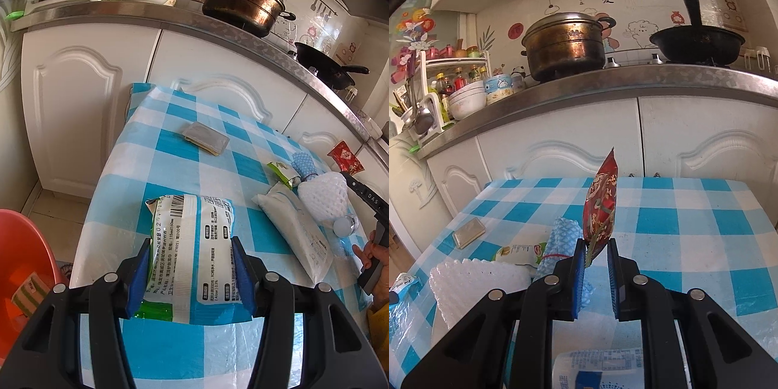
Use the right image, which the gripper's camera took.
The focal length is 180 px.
1. Tell me how far it is between the table at x=702, y=227 and the surface at x=724, y=235.
a. 21 mm b. 34 mm
b
2. which one closer to camera, the table at x=702, y=227 or the surface at x=501, y=294?
a. the surface at x=501, y=294 b. the table at x=702, y=227
a
3. whats closer to the camera the red snack wrapper at x=601, y=206 or the surface at x=726, y=103
a. the red snack wrapper at x=601, y=206 b. the surface at x=726, y=103
a
4. How long would a straight line from the red snack wrapper at x=601, y=206 to the surface at x=559, y=43 be?
a. 518 mm b. 268 mm
a
5. How far off is the surface at x=592, y=292 from whoever took this picture?
a. 307 mm b. 165 mm
b
6. Would the surface at x=630, y=47 be more than 1000 mm from the camera in this shot?
a. No b. Yes
a
7. Do you think the surface at x=736, y=234 or the surface at x=559, y=43 is closer to the camera?
a. the surface at x=736, y=234 b. the surface at x=559, y=43
a
